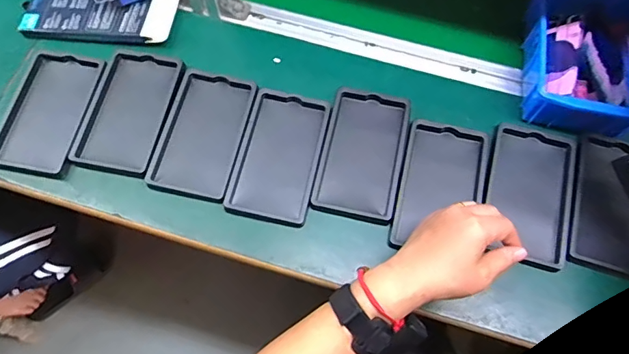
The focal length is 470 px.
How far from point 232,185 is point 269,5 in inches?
10.69

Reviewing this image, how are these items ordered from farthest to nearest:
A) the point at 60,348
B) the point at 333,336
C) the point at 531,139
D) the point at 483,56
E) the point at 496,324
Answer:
the point at 60,348
the point at 483,56
the point at 531,139
the point at 496,324
the point at 333,336

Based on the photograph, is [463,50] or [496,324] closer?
[496,324]

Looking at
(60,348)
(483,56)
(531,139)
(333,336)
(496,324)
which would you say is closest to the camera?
(333,336)

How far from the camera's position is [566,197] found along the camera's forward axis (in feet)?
1.732

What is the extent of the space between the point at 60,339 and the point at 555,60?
1194 millimetres

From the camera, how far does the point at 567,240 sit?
514 millimetres

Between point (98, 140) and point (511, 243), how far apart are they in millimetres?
465

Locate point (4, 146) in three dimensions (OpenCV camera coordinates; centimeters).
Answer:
(-36.6, -3.6, 55.4)

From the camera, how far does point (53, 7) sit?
616 mm

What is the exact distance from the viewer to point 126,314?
1.179 m

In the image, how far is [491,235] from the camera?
1.323 feet

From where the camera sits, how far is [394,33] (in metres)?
0.638

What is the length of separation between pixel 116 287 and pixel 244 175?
80.7 centimetres

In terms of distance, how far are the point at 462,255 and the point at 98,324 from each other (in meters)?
1.057

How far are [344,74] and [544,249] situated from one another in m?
0.315

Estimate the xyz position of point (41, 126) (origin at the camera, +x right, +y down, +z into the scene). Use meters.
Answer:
(-0.327, -0.060, 0.562)

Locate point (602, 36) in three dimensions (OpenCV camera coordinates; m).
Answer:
(0.338, -0.165, 0.550)

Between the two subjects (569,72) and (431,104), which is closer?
(569,72)

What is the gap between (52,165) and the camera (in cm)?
53.4

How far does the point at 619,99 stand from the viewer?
0.526 meters

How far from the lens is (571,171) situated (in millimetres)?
535

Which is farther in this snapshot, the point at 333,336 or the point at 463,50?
the point at 463,50
